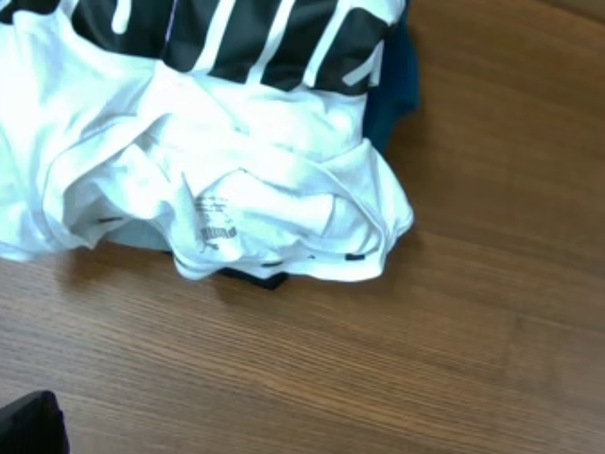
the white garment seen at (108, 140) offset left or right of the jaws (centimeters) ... 11.7 left
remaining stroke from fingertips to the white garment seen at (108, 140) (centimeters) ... 19.8
